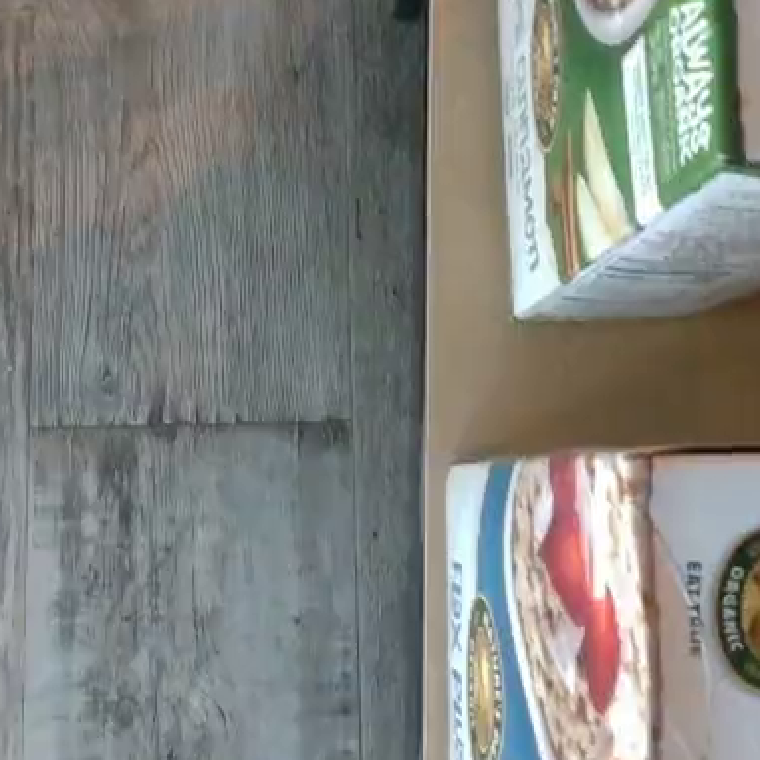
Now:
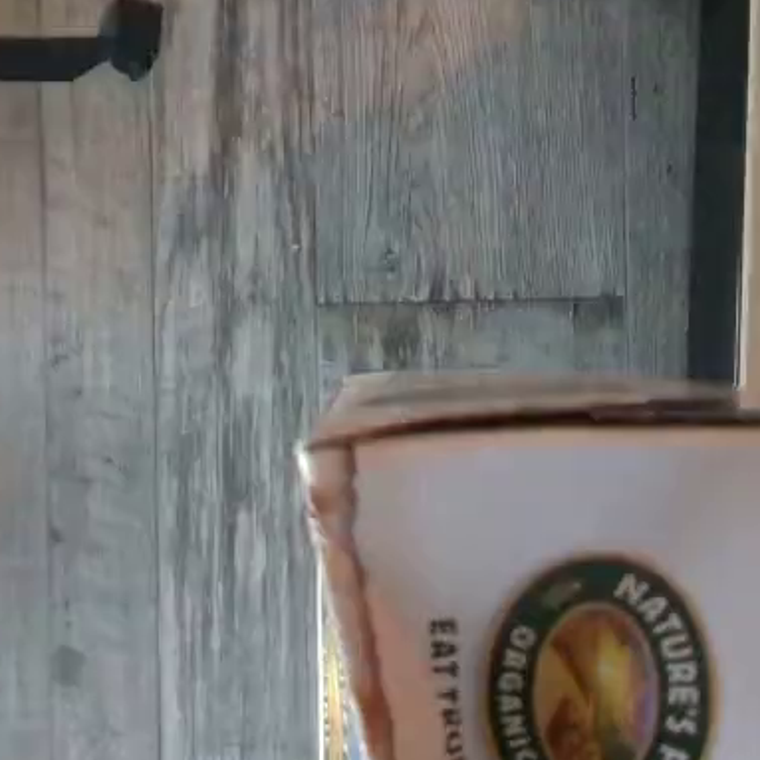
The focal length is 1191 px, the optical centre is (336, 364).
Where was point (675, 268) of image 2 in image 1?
[402, 392]
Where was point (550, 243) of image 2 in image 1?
[274, 365]
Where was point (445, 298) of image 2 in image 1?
[165, 421]
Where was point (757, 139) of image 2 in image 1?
[433, 254]
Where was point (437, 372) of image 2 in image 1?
[155, 497]
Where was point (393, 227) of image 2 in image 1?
[112, 348]
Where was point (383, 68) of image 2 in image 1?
[106, 188]
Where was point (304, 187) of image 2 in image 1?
[21, 307]
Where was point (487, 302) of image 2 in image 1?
[208, 425]
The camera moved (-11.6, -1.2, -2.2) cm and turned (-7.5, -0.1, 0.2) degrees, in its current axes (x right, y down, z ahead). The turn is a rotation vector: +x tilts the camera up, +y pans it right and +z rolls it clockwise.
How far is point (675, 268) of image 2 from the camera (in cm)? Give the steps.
Same point in image 1: (402, 392)
Lens distortion: small
Corrected for the turn = (402, 392) rotated by (7.5, 0.1, -0.2) degrees = (404, 235)
Parallax in x = 404 - 675 = -271 px
Pixels from centre = 404 - 336 = 68 px
Depth = (focal length * move right - pixels from centre * move ahead) / parallax = (1191 * (-11.6) - 68 * (-2.2)) / (-271) = (-13815.6 - (-149.6)) / (-271) = -13666 / (-271) = 50.4 cm
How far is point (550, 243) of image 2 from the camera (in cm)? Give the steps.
Same point in image 1: (274, 365)
Lens distortion: small
Corrected for the turn = (274, 365) rotated by (7.5, 0.1, -0.2) degrees = (275, 208)
Parallax in x = 275 - 550 = -275 px
Pixels from centre = 275 - 336 = -61 px
Depth = (focal length * move right - pixels from centre * move ahead) / parallax = (1191 * (-11.6) - (-61) * (-2.2)) / (-275) = (-13815.6 - 134.2) / (-275) = -13949.8 / (-275) = 50.7 cm
